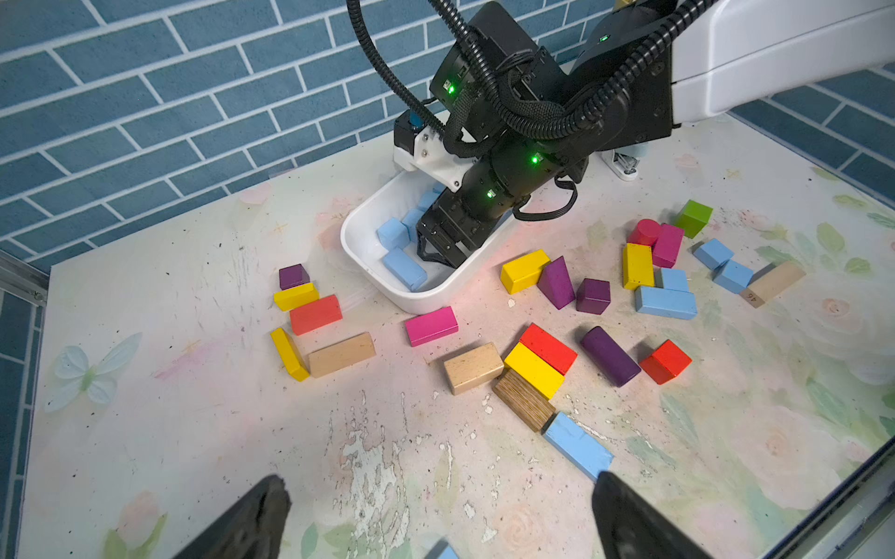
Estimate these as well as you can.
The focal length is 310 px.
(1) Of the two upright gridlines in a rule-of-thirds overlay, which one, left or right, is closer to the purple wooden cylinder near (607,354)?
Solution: right
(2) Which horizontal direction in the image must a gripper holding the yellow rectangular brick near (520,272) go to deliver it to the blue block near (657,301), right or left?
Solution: right
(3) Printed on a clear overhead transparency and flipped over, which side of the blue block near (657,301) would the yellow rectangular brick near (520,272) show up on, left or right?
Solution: right
